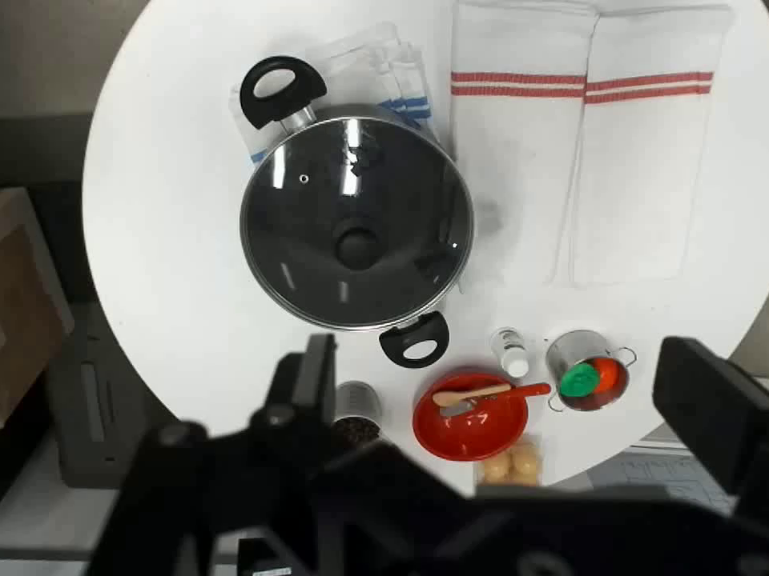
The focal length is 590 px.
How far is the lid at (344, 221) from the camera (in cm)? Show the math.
Real span ≈ 24.2 cm
Endpoints: (241, 223), (471, 219)
Span in the image = sqrt((471 - 241)^2 + (223 - 219)^2) = 230 px
Depth = focal length * real span / span in the image = 590 * 24.2 / 230 = 62.1 cm
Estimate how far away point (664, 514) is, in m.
0.09
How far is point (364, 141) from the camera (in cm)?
57.7
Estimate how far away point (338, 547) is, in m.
0.10
